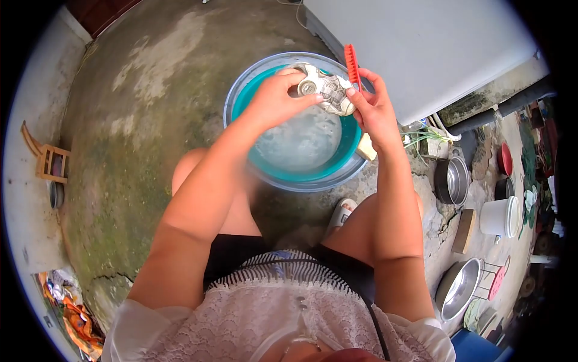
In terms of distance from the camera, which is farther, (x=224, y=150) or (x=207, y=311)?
(x=224, y=150)

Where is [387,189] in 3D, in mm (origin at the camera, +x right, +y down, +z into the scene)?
(173, 15, 294)

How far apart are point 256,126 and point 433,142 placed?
3.477 feet

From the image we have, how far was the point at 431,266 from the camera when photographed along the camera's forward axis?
84.0 cm

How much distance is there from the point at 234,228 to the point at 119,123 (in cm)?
112.0

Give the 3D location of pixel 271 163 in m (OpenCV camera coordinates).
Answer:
(-0.050, -0.051, 0.524)

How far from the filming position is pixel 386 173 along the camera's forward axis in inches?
11.62

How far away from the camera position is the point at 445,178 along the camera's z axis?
0.74 metres

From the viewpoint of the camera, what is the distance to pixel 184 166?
12.21 inches

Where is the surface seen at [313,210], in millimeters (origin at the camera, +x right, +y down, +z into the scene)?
(104, 126, 788)

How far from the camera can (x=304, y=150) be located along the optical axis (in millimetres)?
533

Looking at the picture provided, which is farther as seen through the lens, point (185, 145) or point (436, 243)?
point (436, 243)

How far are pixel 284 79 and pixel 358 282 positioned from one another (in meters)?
0.43

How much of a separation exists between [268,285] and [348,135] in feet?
1.41

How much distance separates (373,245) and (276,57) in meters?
0.71

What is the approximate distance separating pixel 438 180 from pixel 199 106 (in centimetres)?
138.3

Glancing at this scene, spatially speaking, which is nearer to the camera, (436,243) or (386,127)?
(386,127)

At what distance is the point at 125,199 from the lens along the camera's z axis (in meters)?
0.72

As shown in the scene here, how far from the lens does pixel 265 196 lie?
0.77 m

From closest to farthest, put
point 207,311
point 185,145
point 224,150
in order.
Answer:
point 207,311, point 224,150, point 185,145

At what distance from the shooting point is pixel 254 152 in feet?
1.74

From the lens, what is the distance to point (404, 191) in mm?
272

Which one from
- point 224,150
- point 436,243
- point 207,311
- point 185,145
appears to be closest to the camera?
point 207,311
